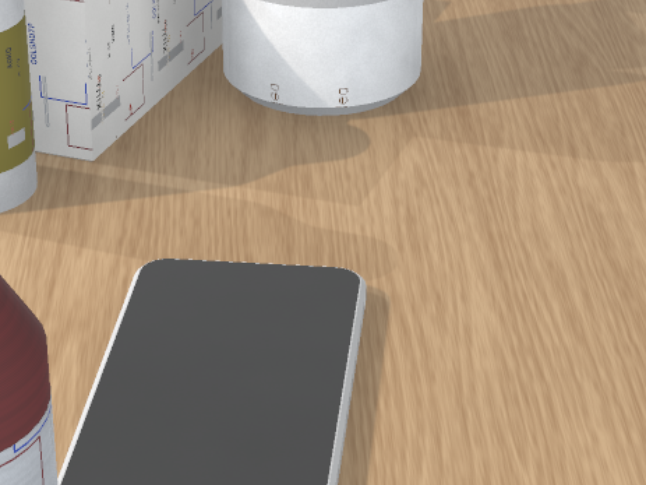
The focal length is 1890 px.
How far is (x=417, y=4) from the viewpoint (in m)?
0.73

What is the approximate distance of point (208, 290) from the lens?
595 millimetres

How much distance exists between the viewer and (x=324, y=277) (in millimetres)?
603

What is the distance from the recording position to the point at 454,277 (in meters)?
0.62

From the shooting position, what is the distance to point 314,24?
70.7 cm

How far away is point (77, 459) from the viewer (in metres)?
0.51

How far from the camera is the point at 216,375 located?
552 mm

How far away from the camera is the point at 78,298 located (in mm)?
607

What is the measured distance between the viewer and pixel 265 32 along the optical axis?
71.5 cm
